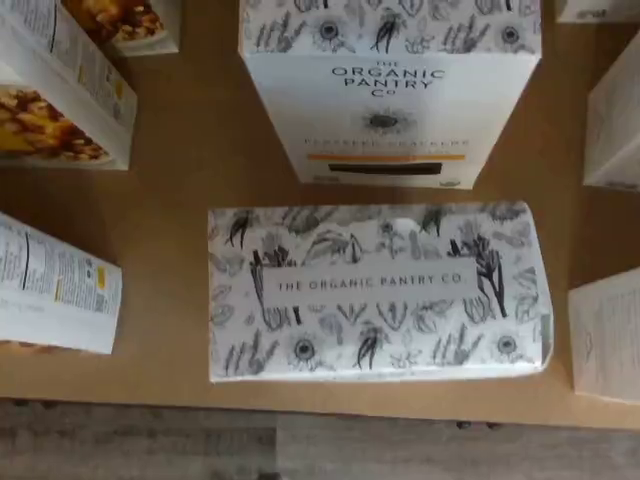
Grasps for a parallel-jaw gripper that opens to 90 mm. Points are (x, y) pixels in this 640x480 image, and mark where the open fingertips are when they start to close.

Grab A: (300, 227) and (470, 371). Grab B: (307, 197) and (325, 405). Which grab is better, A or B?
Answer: B

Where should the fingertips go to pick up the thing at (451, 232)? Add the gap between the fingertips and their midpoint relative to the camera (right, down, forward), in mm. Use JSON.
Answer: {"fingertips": [[371, 192], [378, 403]], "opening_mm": 85, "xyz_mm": [18, 17, 242]}

